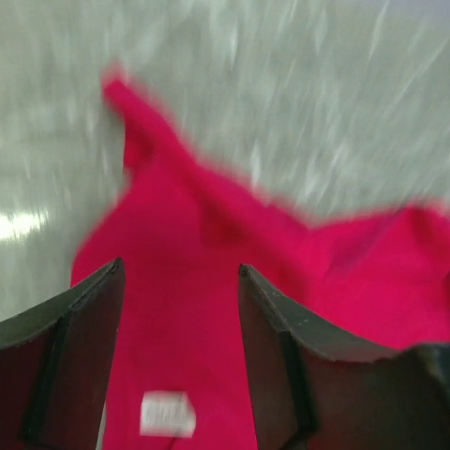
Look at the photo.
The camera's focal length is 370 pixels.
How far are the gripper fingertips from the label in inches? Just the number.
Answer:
7.5
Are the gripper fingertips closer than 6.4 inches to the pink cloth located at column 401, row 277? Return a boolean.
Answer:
false
